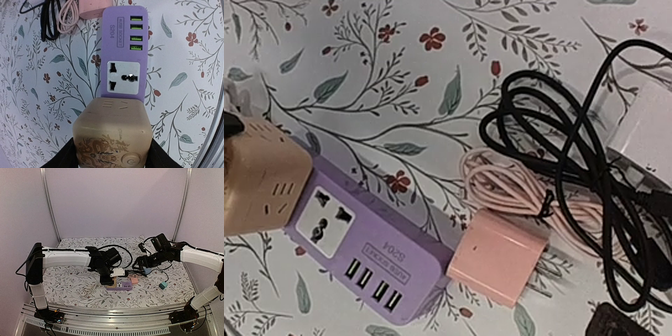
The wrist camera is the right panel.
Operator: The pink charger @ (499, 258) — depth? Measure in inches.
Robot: Around 8.6 inches.
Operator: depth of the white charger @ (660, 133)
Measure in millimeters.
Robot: Estimated at 196 millimeters.
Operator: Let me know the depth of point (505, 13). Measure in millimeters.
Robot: Estimated at 254 millimeters.
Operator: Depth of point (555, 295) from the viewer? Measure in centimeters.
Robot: Close to 23.2 centimeters.
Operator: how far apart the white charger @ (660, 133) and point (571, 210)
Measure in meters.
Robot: approx 0.062 meters
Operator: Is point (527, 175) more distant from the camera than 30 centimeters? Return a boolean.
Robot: False
